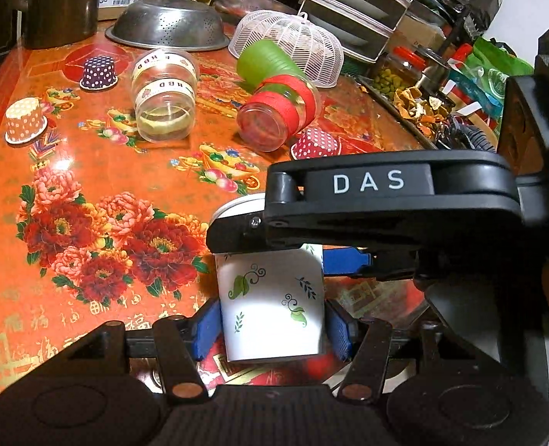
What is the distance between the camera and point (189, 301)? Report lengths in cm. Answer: Maybe 16.8 centimeters.
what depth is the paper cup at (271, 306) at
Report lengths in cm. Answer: Somewhere near 12.3 centimeters.
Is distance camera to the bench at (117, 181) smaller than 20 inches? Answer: Yep
